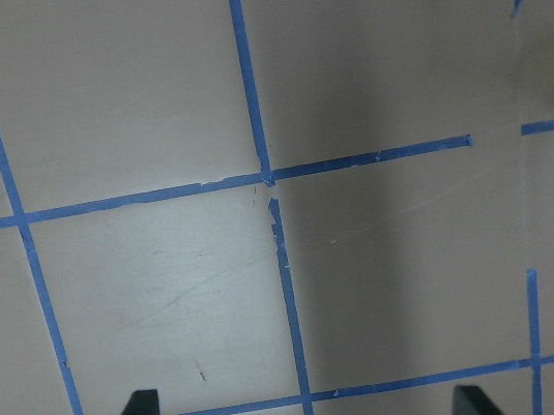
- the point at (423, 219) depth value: 461 mm
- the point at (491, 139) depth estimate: 447 mm
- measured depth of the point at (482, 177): 454 mm
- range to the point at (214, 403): 497 mm
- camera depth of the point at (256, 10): 420 mm
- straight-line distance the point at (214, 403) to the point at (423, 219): 284 mm
